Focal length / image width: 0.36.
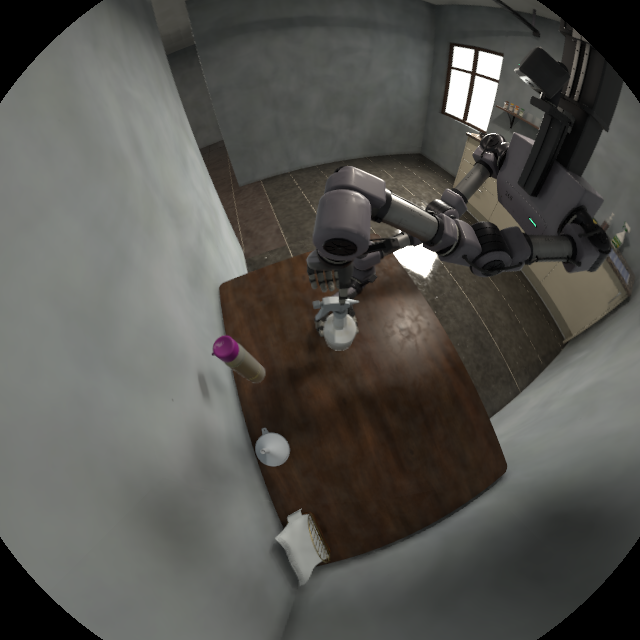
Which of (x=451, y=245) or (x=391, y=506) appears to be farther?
(x=391, y=506)

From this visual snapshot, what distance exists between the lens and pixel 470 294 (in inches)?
64.94

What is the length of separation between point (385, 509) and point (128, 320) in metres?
0.737

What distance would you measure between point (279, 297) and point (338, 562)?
0.901 metres

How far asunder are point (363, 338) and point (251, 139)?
9.271ft

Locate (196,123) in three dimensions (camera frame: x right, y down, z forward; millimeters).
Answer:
(-2814, -4477, 3427)

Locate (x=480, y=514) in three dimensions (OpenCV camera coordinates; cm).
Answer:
(42.5, 51.4, 35.5)

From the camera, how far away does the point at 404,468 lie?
52.8cm

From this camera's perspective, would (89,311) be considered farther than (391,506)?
No

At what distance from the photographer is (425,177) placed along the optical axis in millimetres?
2530

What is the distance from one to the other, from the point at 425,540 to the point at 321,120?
3.602 meters

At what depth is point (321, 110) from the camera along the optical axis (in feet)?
6.752

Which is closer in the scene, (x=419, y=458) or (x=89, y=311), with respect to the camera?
(x=89, y=311)

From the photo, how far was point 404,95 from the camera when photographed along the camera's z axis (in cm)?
199.5

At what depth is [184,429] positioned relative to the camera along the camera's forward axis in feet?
1.086

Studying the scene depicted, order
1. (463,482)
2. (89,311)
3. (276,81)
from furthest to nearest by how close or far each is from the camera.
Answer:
(276,81) → (463,482) → (89,311)

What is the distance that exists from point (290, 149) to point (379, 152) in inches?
54.20

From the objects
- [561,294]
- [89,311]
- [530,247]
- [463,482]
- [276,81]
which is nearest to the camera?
[89,311]

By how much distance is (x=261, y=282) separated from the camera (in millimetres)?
854

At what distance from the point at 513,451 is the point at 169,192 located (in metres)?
1.516

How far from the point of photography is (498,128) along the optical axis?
1.442 m

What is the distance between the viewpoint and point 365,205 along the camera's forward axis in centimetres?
26.3

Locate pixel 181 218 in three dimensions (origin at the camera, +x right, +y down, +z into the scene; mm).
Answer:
(-462, -339, 631)
